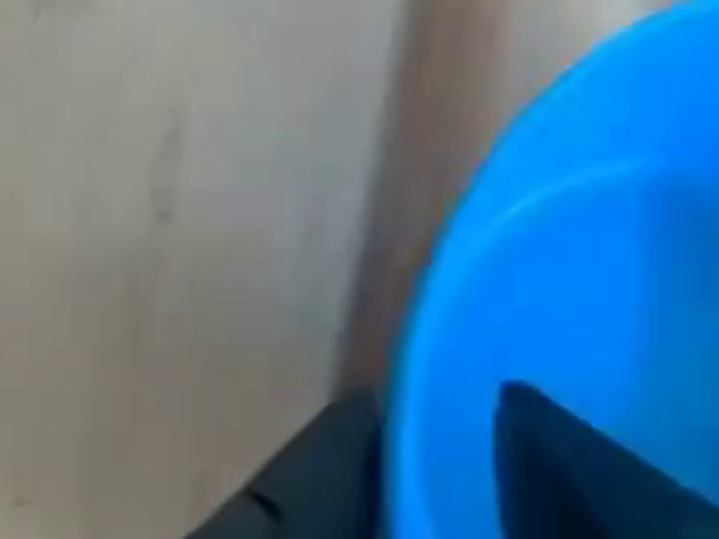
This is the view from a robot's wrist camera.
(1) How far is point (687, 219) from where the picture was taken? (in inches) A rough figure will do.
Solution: 5in.
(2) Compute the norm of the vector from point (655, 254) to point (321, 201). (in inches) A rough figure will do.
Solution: 2in.
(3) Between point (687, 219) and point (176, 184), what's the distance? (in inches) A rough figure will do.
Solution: 3in.
